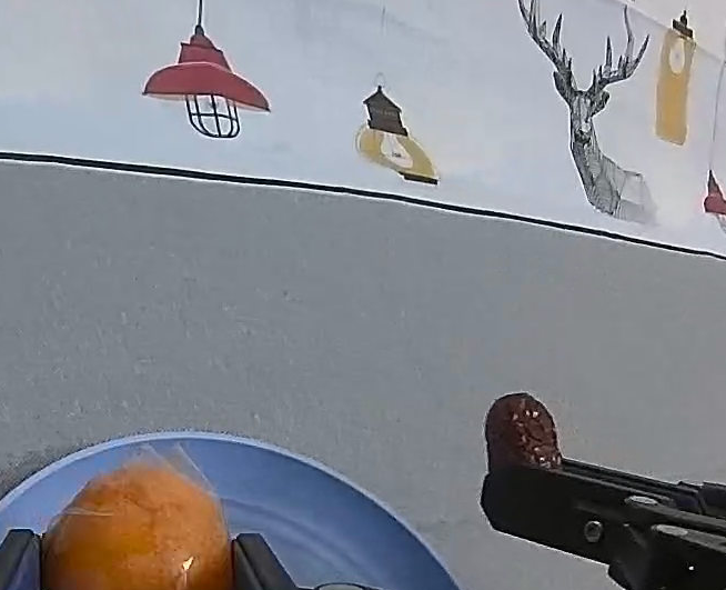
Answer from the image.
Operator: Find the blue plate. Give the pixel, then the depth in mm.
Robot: (342, 499), 297 mm
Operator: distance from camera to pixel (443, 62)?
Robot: About 586 mm
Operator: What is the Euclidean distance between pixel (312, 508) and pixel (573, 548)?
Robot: About 120 mm
